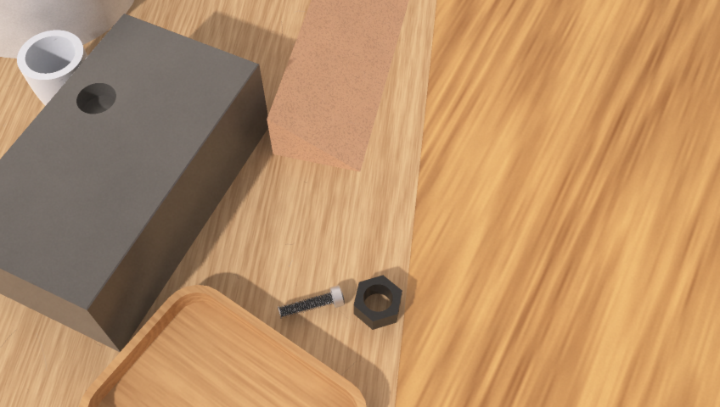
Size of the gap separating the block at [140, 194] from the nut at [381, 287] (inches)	3 inches
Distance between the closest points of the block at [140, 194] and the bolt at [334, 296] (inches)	2 inches
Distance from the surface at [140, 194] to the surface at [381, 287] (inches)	4 inches
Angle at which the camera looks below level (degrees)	60°
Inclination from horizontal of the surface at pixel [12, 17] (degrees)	84°
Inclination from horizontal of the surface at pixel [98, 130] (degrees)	0°
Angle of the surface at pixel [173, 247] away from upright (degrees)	0°
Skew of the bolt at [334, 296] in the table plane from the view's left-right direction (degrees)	17°
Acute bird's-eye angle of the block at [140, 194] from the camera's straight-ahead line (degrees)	25°
